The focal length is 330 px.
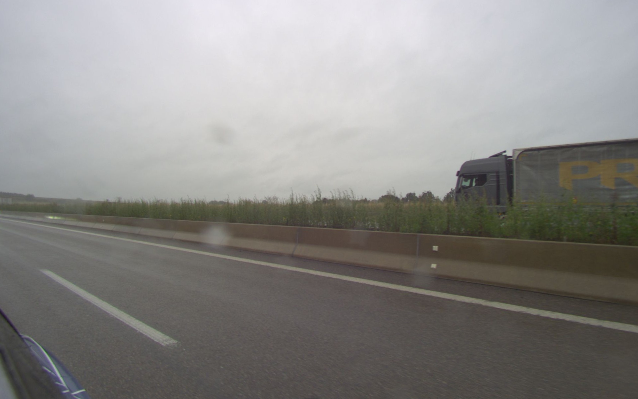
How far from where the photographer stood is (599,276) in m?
5.04

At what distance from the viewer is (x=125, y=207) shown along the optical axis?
18.6 meters

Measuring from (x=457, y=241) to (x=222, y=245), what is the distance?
7652 millimetres

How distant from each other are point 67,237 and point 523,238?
18689 millimetres

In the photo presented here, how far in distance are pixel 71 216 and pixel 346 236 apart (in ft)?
80.7

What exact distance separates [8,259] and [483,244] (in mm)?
12357

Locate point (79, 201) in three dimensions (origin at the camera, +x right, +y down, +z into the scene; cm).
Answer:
(-1861, 26, 2634)

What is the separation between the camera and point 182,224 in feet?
44.1

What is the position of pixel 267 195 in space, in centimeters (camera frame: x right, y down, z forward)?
(-155, -10, 1116)

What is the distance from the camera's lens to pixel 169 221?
14.5 meters

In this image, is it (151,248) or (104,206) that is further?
(104,206)

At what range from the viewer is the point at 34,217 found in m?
32.8

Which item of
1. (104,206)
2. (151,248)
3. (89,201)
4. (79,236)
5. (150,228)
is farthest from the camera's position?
(89,201)

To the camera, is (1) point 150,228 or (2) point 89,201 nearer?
(1) point 150,228

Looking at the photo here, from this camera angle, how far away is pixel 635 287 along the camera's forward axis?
185 inches

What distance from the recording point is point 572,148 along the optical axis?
14.2m

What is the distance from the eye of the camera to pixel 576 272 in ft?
17.0

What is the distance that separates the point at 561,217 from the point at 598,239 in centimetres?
68

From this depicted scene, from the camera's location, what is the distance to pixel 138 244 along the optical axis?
12747 millimetres

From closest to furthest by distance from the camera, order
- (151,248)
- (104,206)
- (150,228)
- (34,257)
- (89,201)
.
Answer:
1. (34,257)
2. (151,248)
3. (150,228)
4. (104,206)
5. (89,201)

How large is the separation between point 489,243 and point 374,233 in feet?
10.6

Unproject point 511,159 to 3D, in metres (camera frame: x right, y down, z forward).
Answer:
(9.46, -1.81, 15.86)

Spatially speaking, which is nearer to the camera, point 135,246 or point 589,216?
point 589,216
